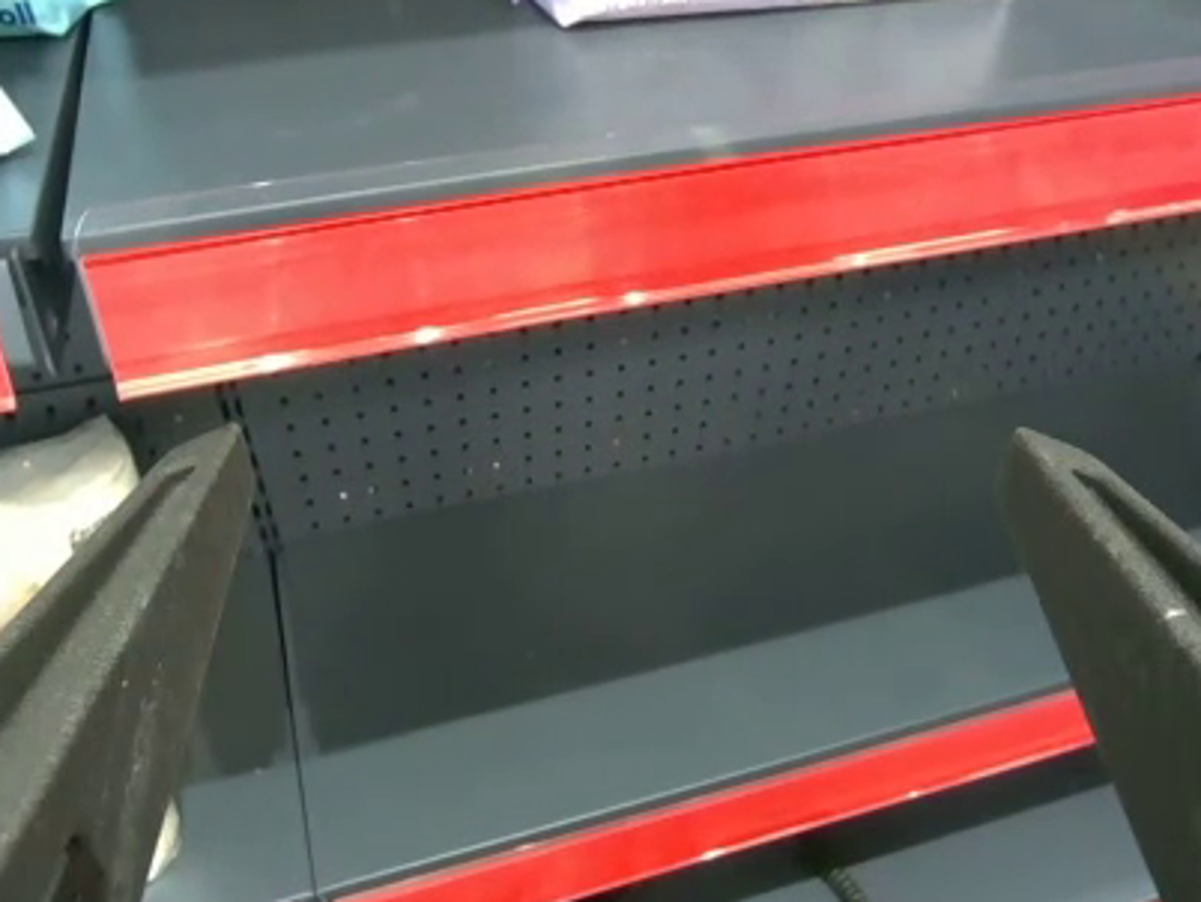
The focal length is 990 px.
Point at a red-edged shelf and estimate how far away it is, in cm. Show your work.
Position in the image: (802, 171)
Endpoints: (796, 150), (814, 277)
Size in the image = √((814 - 796)² + (277 - 150)²) = 128 px
Physical size ≈ 3.9 cm
Depth = focal length × physical size / size in the image = 990 × 3.9 / 128 = 30.2 cm
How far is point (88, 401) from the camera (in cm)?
63.7
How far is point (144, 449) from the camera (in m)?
0.656
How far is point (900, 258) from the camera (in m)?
0.321
